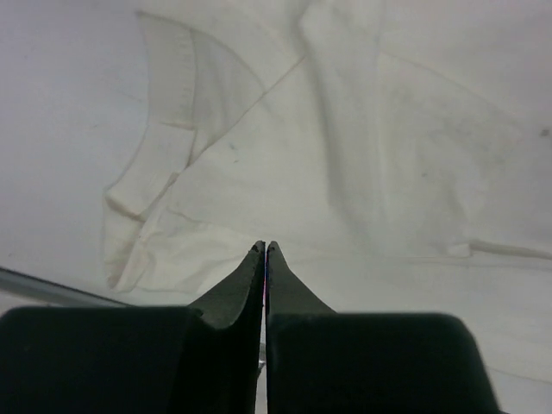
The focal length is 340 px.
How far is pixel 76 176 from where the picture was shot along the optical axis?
0.785 feet

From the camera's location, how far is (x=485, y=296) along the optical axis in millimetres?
274

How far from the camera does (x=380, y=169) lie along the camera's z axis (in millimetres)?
226

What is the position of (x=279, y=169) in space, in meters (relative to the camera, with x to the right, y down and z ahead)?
(-0.001, -0.027, 0.229)

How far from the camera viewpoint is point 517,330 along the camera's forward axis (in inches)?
11.47

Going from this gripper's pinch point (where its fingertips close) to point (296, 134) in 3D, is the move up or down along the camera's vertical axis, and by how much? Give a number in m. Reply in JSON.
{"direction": "up", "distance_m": 0.072}

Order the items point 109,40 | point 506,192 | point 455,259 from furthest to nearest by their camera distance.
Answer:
point 455,259, point 506,192, point 109,40

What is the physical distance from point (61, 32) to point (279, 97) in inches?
5.32

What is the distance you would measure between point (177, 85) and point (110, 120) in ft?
0.172

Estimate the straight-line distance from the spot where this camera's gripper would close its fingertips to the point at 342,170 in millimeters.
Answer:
106

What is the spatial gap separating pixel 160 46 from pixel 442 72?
0.168 metres

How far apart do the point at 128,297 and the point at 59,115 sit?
0.510ft

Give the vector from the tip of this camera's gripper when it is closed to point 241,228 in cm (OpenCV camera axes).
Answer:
(-2.2, -1.1, 10.4)

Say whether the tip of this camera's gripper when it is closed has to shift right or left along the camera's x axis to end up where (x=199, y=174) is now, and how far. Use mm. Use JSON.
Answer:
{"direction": "left", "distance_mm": 49}

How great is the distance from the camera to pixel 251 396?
0.082 meters

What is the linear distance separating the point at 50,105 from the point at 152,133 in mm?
67

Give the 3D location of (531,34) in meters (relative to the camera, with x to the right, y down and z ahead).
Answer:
(0.140, -0.098, 0.186)

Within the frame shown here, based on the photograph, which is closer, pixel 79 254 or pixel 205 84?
pixel 205 84

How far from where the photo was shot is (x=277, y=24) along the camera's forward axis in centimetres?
18.7

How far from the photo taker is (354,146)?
21.8 centimetres

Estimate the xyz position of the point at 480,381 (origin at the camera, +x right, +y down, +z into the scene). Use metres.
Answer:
(0.019, 0.016, 0.031)

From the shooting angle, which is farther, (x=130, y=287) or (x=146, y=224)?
(x=130, y=287)

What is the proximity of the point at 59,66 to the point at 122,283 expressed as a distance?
0.168m

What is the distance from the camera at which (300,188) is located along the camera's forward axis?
23.6 centimetres

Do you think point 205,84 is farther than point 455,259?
No

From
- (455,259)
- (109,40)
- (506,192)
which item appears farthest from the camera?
(455,259)

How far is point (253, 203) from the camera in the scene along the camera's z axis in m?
0.242
